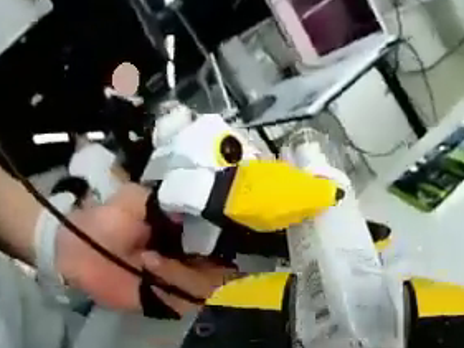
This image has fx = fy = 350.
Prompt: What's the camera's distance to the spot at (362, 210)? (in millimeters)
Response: 409 mm

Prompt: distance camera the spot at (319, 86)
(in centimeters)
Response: 62.3 cm

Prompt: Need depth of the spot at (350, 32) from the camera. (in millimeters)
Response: 643 mm

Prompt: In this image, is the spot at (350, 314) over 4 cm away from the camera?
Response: Yep

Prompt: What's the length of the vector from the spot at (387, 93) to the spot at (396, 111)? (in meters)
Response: 0.136 m

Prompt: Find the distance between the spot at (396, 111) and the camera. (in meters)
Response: 1.923 m

